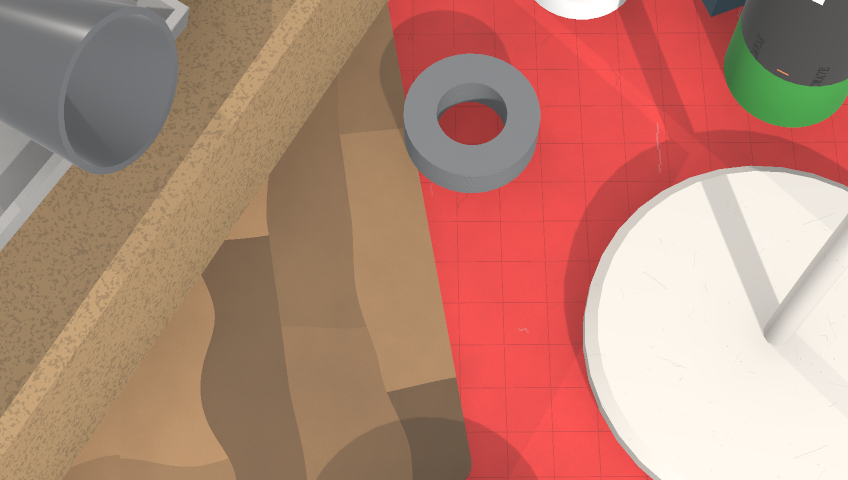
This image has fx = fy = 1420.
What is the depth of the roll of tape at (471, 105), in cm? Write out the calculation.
True span ≈ 6.5 cm
Edges: (471, 54), (471, 192)
Span in pixels = 192 - 54 = 138 px
Distance = focal length × true span / span in pixels = 1420 × 6.5 / 138 = 66.9 cm
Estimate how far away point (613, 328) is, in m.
0.605
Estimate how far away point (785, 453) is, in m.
0.584
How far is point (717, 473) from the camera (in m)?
0.581
